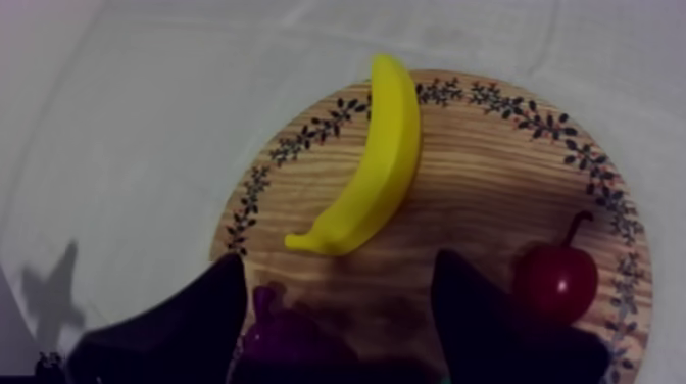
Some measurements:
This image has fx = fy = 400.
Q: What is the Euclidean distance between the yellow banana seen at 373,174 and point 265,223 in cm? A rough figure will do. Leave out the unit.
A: 10
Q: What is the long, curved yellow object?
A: It is a banana, probably a toy one.
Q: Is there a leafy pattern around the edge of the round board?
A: Yes, a dark leafy pattern runs around its edge.
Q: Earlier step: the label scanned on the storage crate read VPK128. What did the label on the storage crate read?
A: VPK128
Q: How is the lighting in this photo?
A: Dim, with dark shadows near the bottom
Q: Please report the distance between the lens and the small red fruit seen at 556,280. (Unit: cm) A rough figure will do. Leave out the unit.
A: 17
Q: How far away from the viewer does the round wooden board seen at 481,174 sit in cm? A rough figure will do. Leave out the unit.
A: 24
